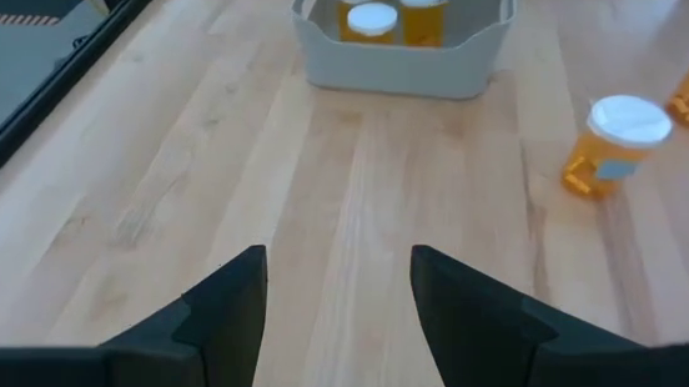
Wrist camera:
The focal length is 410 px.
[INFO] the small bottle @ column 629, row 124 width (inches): 2
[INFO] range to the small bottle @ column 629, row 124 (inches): 10
